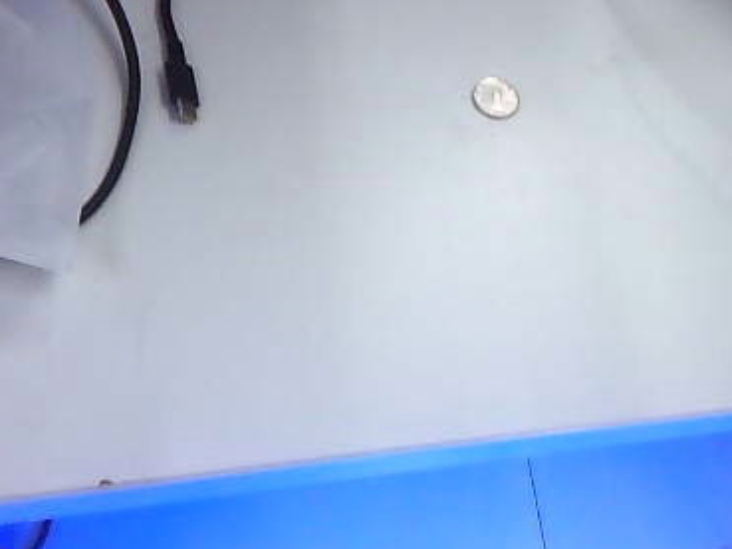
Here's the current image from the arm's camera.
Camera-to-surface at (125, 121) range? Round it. About 32 cm
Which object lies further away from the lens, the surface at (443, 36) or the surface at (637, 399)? The surface at (443, 36)
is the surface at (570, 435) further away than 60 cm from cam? No
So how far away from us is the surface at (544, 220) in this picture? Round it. About 32 cm
